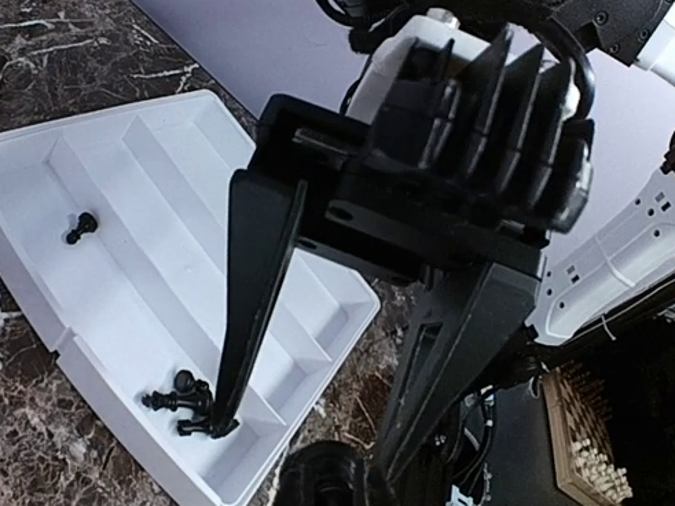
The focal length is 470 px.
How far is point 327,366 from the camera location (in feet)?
1.21

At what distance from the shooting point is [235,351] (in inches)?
5.40

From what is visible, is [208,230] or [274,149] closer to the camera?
[274,149]

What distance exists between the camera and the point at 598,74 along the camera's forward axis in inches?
19.70

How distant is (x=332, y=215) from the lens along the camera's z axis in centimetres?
14.3

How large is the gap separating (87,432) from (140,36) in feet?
1.42

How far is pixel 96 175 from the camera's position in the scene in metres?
0.33

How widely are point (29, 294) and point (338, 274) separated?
11.34 inches

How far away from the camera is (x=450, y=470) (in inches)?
17.97

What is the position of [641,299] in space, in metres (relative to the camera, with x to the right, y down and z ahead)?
(0.467, 0.074, 0.622)

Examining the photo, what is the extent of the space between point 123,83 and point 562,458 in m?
0.77

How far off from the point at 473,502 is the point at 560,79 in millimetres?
506

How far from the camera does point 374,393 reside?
0.44 m

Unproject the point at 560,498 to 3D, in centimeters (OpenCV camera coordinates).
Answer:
(33.8, 37.2, 59.5)

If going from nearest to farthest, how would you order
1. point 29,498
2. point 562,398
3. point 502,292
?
point 502,292
point 29,498
point 562,398

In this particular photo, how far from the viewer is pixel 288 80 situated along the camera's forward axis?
0.58 metres

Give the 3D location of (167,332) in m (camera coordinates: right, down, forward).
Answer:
(-0.118, 0.056, 0.312)

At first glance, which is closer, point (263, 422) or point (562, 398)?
point (263, 422)

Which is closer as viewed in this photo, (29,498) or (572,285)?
(29,498)

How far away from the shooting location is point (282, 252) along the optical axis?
13.6 cm

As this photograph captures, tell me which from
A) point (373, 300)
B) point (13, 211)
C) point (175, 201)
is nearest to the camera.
point (13, 211)

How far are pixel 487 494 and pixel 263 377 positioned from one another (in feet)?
1.04

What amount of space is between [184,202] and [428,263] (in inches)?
10.17
